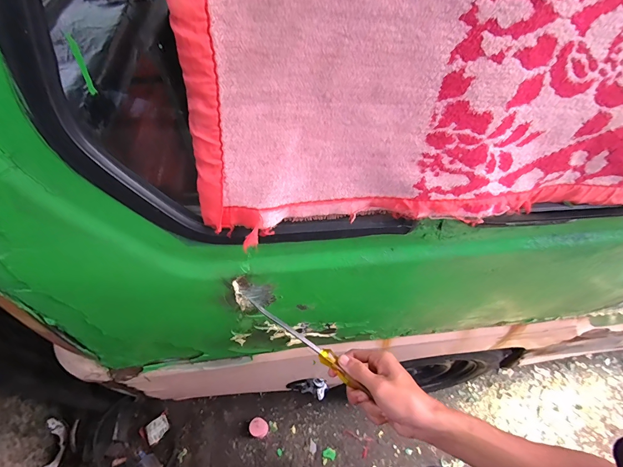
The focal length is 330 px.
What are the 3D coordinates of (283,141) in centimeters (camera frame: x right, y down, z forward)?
(-2.6, -8.5, 30.0)

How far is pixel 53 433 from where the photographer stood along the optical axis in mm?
1203

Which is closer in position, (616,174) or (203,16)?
(203,16)

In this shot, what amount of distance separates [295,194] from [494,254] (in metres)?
0.32

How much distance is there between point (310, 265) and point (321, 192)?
0.12 meters

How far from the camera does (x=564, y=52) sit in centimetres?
28.4

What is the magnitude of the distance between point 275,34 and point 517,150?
0.875 ft

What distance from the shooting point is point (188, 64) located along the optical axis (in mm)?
248

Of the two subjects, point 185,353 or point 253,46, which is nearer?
point 253,46

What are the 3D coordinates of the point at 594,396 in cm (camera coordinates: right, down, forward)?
(112.0, 64.6, 128.8)

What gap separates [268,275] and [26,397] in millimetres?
1218

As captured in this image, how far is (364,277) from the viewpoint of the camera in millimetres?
469

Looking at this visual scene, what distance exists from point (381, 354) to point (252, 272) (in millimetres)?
199

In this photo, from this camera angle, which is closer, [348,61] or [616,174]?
[348,61]

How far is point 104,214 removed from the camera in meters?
0.33

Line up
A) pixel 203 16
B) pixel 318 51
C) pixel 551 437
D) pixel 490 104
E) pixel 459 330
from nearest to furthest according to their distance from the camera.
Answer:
pixel 203 16
pixel 318 51
pixel 490 104
pixel 459 330
pixel 551 437

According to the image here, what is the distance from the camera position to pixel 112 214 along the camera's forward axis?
335 mm

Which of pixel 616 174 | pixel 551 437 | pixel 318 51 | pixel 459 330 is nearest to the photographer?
pixel 318 51

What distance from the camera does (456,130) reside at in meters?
0.31

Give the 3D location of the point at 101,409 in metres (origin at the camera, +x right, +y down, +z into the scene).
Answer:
(-0.768, 0.645, 1.195)

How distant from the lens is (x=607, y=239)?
1.585 feet

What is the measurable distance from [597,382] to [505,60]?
5.327 feet

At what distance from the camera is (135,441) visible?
125.0cm
